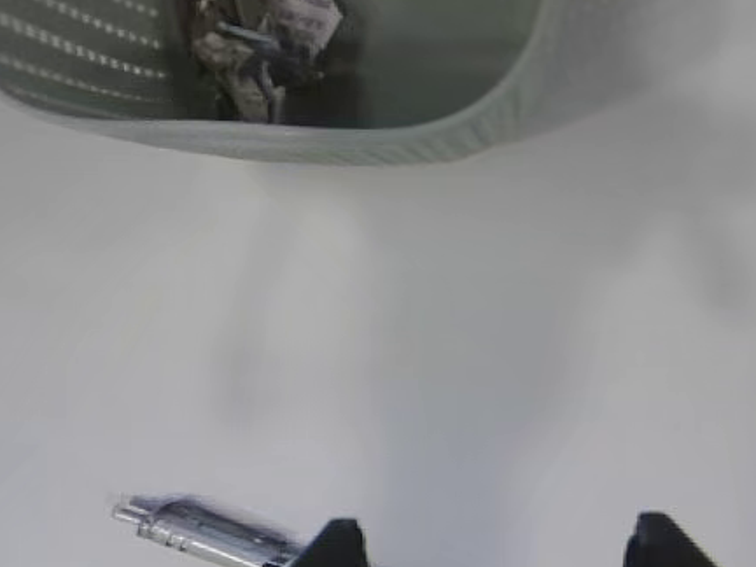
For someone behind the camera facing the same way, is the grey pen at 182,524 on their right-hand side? No.
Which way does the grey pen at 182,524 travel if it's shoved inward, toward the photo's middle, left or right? Right.
